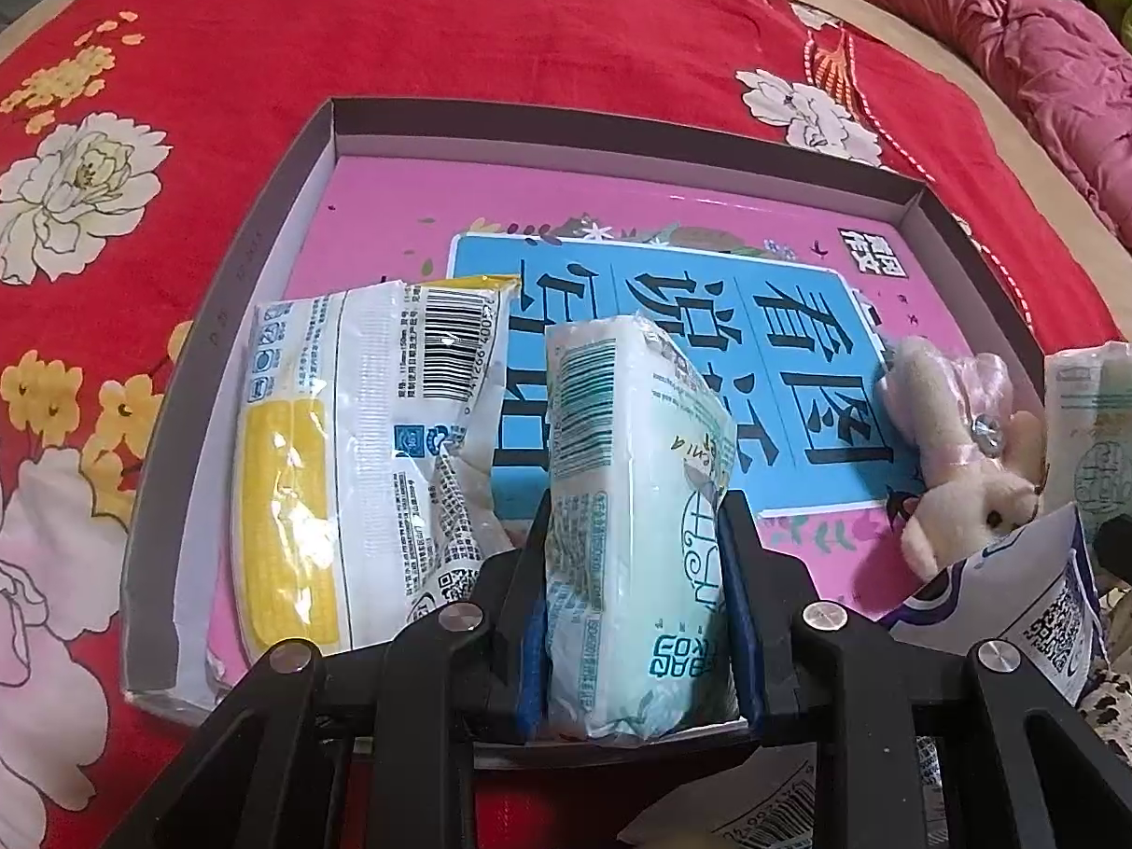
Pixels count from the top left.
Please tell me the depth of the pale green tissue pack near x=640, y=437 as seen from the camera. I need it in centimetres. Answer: ~9.4 centimetres
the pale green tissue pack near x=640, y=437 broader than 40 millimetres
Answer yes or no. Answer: No
